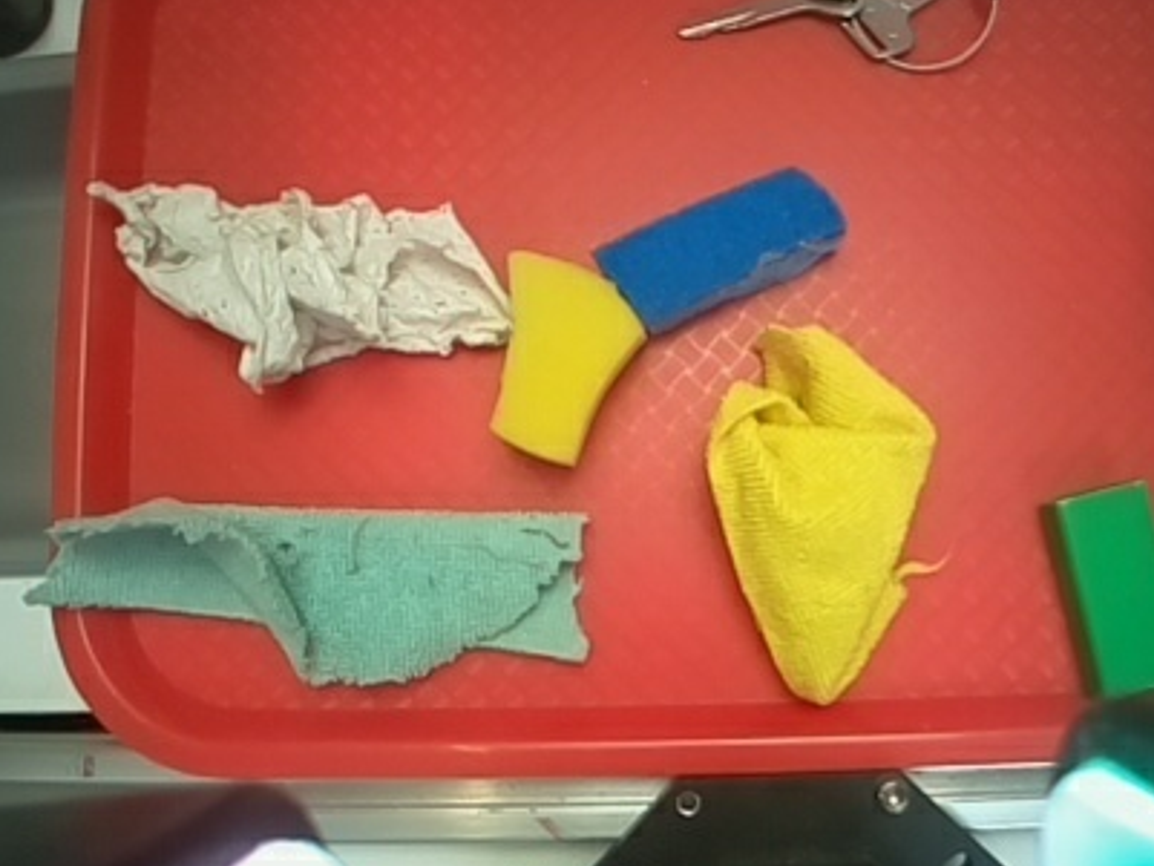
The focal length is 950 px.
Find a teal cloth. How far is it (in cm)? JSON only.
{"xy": [329, 588], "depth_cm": 28.5}
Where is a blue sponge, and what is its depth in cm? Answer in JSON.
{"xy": [718, 245], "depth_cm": 28.2}
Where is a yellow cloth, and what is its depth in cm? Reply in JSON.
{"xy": [824, 504], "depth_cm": 25.6}
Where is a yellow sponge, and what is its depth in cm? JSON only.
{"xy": [562, 355], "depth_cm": 27.6}
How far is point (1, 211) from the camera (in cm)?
30.7
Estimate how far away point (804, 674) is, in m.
0.272
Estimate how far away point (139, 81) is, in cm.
30.1
